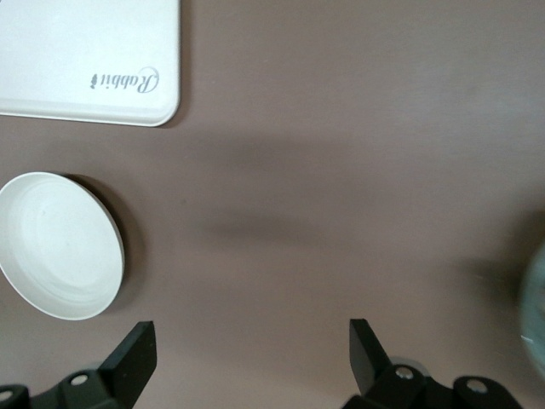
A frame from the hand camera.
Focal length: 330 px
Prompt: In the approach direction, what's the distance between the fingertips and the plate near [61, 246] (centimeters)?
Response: I'd say 27 cm.

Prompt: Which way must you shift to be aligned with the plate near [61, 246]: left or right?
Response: That's left.

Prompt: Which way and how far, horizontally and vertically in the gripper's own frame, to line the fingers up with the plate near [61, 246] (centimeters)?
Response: Go 27 cm to the left and 3 cm down.

